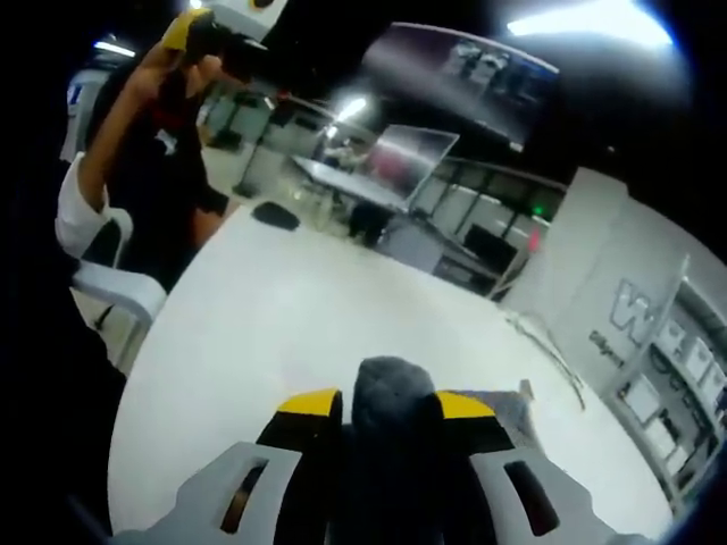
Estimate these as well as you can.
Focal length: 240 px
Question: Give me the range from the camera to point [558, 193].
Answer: I'd estimate 275 centimetres.

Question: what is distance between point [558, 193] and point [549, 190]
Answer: I'd say 18 centimetres.

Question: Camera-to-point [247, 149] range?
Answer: It's about 300 centimetres away.

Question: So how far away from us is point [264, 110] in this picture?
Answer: Roughly 280 centimetres.

